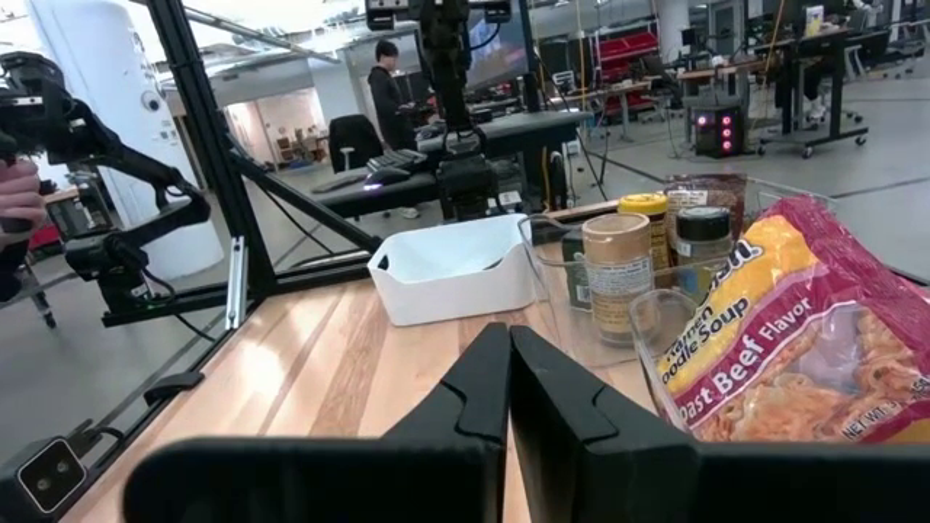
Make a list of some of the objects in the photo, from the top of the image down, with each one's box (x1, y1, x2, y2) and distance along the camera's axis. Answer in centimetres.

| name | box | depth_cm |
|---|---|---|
| black office chair | [639, 55, 684, 122] | 528.2 |
| black computer tower | [692, 106, 745, 158] | 469.0 |
| black office chair | [328, 115, 384, 173] | 441.7 |
| black keyboard | [366, 150, 427, 173] | 146.3 |
| brown food pouch | [664, 173, 747, 266] | 49.2 |
| yellow lid bottle | [618, 193, 670, 270] | 46.9 |
| noodle soup packet | [654, 196, 930, 443] | 17.8 |
| white plastic basket | [368, 214, 535, 327] | 66.7 |
| clear plastic bin | [520, 215, 722, 369] | 51.5 |

